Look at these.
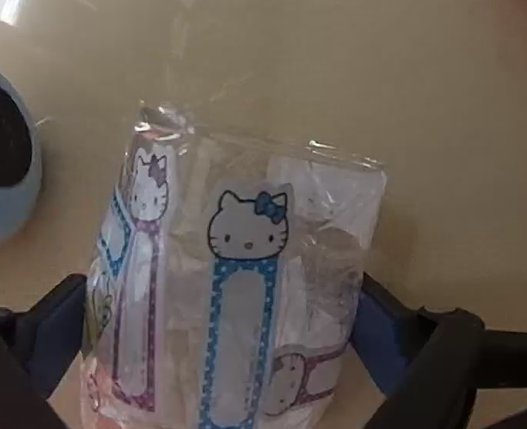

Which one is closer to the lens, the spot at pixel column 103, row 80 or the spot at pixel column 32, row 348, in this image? the spot at pixel column 32, row 348
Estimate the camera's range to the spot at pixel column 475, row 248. approximately 142 mm
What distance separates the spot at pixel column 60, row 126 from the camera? approximately 205 mm
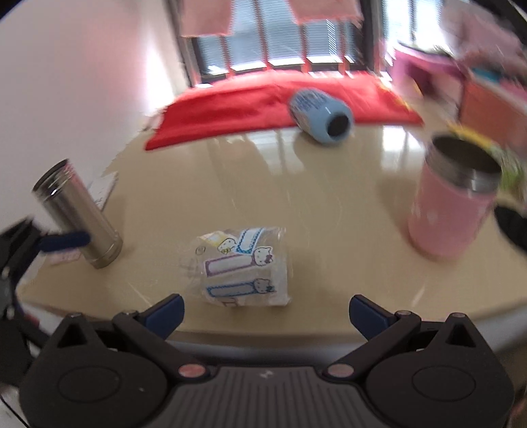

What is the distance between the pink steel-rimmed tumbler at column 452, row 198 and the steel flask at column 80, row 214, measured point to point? approximately 395 mm
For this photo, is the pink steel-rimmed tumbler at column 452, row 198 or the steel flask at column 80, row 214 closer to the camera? the pink steel-rimmed tumbler
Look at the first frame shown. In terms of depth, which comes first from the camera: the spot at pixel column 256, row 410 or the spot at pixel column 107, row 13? the spot at pixel column 256, row 410
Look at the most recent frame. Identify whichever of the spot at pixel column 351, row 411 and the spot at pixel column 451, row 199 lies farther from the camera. the spot at pixel column 451, row 199
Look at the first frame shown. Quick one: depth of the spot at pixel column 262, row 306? approximately 112 mm
